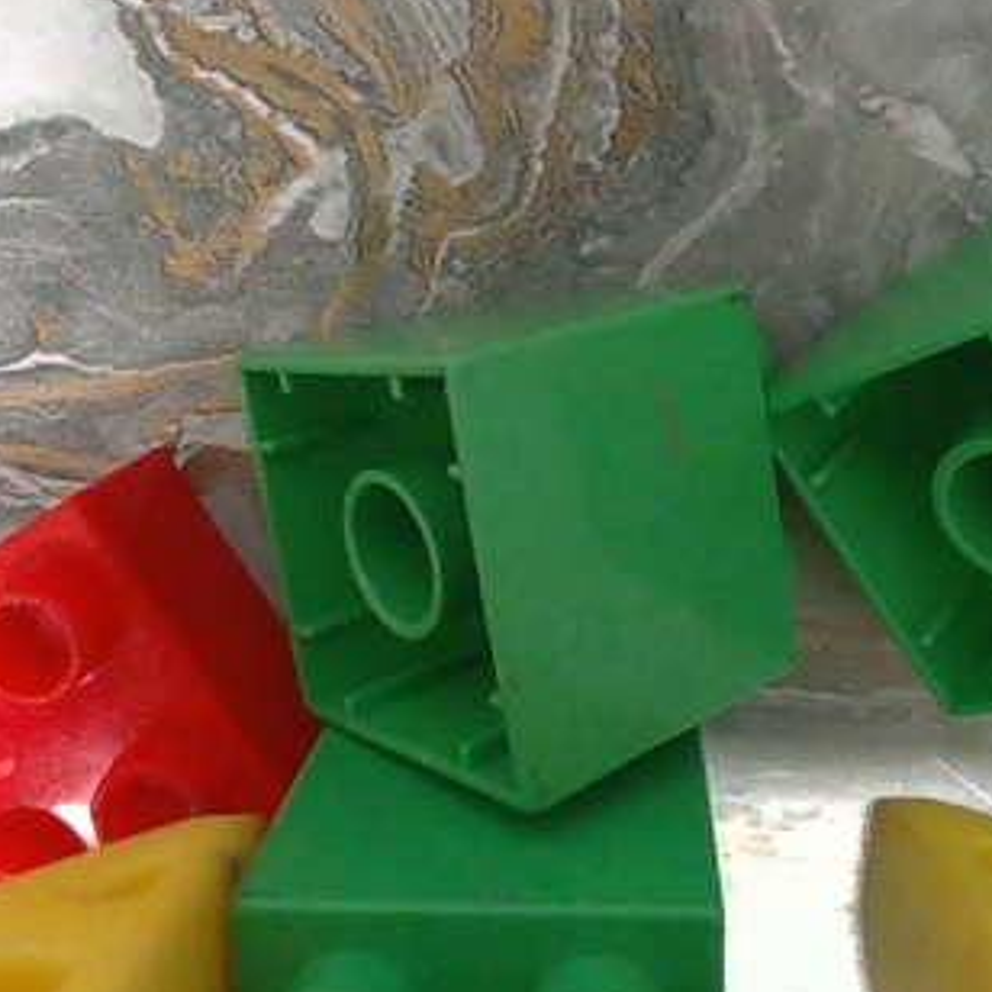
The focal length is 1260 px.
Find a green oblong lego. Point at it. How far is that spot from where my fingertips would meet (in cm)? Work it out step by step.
Where the fingertips would meet: pixel (569, 870), depth ~ 9.3 cm
Green oblong lego: pixel (471, 974), depth ~ 7.8 cm
Forward = object depth - fingertip depth = 7.8 - 9.3 = -1.5 cm
Right of the fingertips ~ -0.6 cm
Down from the fingertips ~ 0.1 cm
Straight-line distance = sqrt(forward**2 + right**2 + down**2) = sqrt((-1.5)**2 + (-0.6)**2 + 0.1**2) = 1.6 cm
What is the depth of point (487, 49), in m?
0.107
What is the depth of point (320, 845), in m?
0.085
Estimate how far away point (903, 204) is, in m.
0.107
